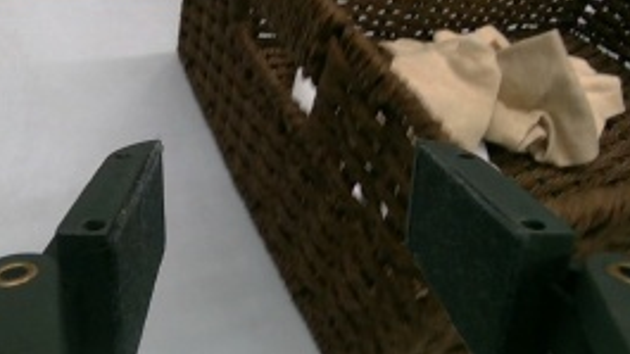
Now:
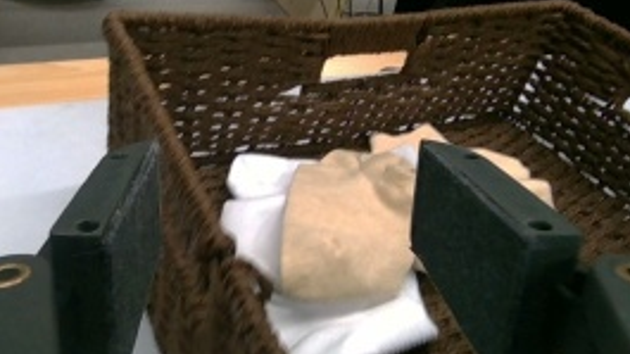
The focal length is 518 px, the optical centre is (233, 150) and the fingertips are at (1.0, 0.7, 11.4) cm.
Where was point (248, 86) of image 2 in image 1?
out of view
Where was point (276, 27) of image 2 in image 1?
out of view
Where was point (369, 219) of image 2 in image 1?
[443, 88]
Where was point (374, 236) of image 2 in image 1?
[449, 101]
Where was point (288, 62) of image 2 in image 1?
out of view
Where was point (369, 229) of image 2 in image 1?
[443, 95]
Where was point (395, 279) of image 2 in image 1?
[471, 142]
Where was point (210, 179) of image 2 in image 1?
[276, 56]
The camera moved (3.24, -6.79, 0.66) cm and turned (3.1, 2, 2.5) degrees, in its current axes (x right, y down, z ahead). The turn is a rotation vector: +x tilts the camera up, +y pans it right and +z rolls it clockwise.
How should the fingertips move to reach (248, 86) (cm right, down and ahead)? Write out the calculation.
Same point in image 1: out of view, so can't triangulate
Estimated depth ≈ 34.9 cm
Right of the camera = (x − centre x) × depth / focal length = (248 − 233) × 34.9 / 518 = 1.0 cm
Down from the camera = (y − centre y) × depth / focal length = (86 − 150) × 34.9 / 518 = -4.3 cm
From the fingertips = (right, down, depth) − fingertips = (1.0, -4.3, 34.9) − (1.0, 0.7, 11.4) = (0.0, -5.0, 23.5) cm
Between the fingers? no
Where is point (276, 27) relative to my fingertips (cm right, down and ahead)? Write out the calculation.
Same point in image 1: out of view, so can't triangulate
Estimated depth ≈ 33.0 cm
Right of the camera = (x − centre x) × depth / focal length = (276 − 233) × 33.0 / 518 = 2.7 cm
Down from the camera = (y − centre y) × depth / focal length = (27 − 150) × 33.0 / 518 = -7.8 cm
From the fingertips = (right, down, depth) − fingertips = (2.7, -7.8, 33.0) − (1.0, 0.7, 11.4) = (1.7, -8.5, 21.6) cm
Between the fingers? no
